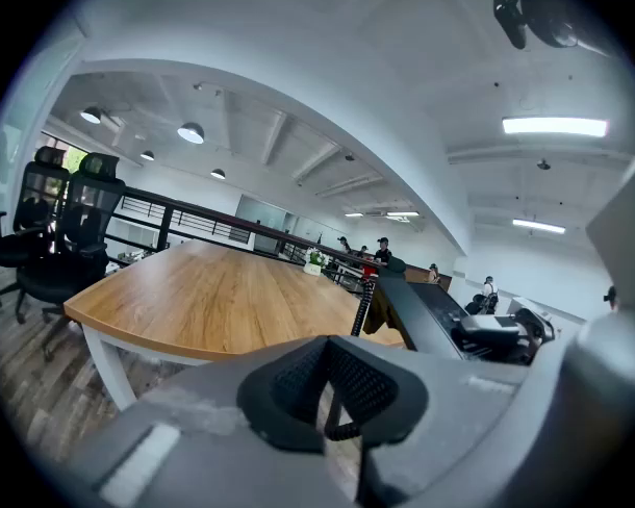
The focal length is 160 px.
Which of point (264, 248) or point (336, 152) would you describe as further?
point (264, 248)

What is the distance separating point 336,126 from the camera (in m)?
1.342

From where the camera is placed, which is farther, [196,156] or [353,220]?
[353,220]

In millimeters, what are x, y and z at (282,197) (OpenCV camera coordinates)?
(-1301, -2115, 5606)

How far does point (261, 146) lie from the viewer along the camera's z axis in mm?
4120

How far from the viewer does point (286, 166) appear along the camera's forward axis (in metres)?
5.032

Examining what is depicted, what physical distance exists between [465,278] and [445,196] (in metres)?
3.019

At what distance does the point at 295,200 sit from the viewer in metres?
5.784

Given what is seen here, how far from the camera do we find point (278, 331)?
0.362 metres

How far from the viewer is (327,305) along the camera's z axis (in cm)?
64.5

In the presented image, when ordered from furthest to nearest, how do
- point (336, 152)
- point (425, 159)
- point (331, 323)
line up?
point (336, 152) > point (425, 159) > point (331, 323)

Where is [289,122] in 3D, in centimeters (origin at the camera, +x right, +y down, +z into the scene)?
(-63.2, -296.2, 291.0)

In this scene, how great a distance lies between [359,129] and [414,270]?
15.338 feet

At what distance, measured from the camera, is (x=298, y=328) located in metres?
0.407

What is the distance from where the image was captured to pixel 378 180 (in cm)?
372.3

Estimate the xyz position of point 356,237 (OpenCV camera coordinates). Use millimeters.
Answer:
(1580, -655, 6229)

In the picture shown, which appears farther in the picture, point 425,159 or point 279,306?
point 425,159

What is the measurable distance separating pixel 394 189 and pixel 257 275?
4546 millimetres

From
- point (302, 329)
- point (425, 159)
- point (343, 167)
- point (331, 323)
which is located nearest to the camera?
point (302, 329)

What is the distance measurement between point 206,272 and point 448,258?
5.862 m

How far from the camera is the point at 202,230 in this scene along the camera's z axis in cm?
468.8

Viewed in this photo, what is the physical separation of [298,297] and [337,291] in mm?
332

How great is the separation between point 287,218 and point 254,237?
63.15 inches
